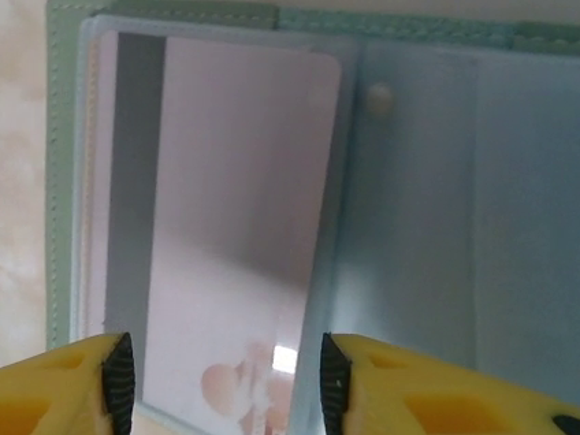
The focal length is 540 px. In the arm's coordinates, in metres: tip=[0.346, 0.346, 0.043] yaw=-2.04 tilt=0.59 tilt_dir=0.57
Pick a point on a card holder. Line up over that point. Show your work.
Card holder: pixel (67, 166)
Spot straight below the gripper: (274, 316)
Error right in the image: about -0.065 m
Error up in the image: about 0.024 m
Image right, in the arm's axes = (cos(yaw), sin(yaw)) = (cos(-2.04), sin(-2.04)) = (-0.452, -0.892)
Image up, in the arm's axes = (-sin(yaw), cos(yaw)) = (0.892, -0.452)
Move = error right * image right + error up * image up = -0.065 * (-0.452, -0.892) + 0.024 * (0.892, -0.452) = (0.051, 0.047) m
Goal = tip + move = (0.346, 0.346) + (0.051, 0.047) = (0.397, 0.393) m
Distance to move = sqrt(0.051^2 + 0.047^2) = 0.069 m
Lined up to begin with (within 0.02 m)? 0.069 >= 0.02, so no
